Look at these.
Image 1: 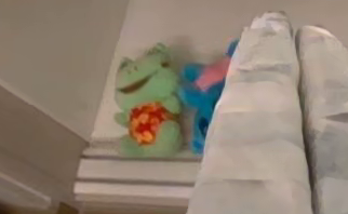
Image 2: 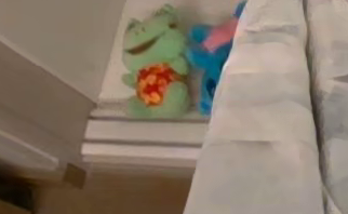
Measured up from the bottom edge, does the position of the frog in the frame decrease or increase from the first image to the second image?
increase
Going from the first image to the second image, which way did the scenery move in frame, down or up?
up
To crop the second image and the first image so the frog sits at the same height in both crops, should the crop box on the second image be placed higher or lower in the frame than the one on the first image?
higher
